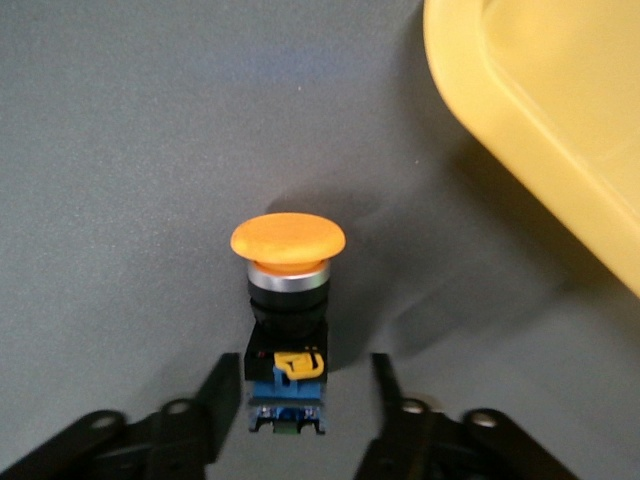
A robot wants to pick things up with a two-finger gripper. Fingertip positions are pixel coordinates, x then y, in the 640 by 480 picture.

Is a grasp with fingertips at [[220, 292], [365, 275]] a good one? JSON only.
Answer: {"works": true}

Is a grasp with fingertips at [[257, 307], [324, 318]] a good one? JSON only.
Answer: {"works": false, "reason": "finger_hits_object"}

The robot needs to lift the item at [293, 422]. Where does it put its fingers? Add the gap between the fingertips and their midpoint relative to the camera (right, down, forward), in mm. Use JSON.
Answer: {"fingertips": [[225, 311], [355, 314]], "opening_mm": 52, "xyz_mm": [-13, 28, 153]}

